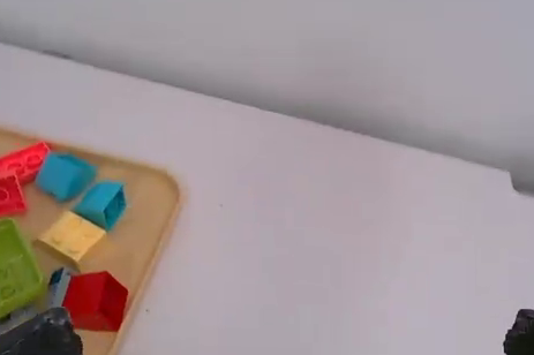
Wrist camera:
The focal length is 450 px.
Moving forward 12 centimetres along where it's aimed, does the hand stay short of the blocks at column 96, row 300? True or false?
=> True
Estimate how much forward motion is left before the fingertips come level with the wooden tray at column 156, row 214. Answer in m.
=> Looks like 0.264 metres.
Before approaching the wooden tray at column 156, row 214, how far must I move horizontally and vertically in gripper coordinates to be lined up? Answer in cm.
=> Shift 11.5 centimetres left and 13.2 centimetres down.
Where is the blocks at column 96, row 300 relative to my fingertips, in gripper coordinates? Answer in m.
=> Shift 0.129 metres left, 0.137 metres down and 0.163 metres forward.
